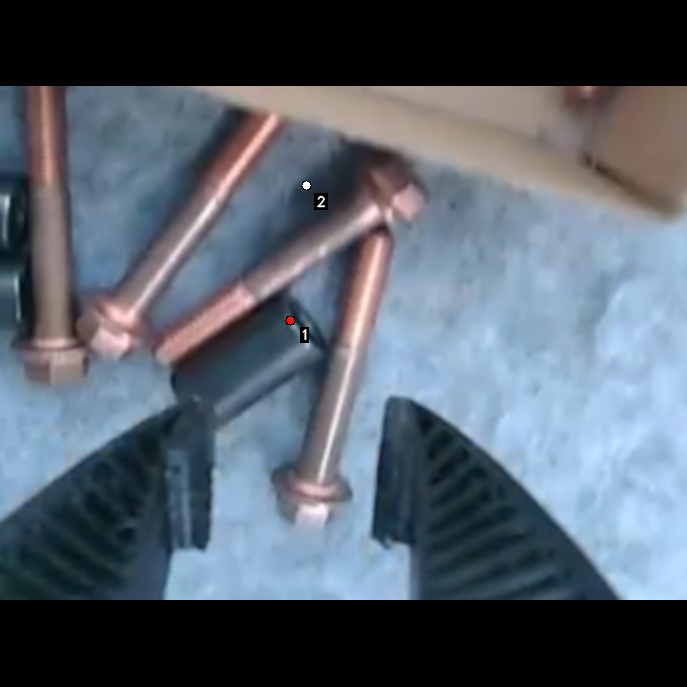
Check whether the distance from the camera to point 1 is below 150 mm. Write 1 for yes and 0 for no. 0
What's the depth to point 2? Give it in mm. About 212 mm
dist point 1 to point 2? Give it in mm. About 32 mm
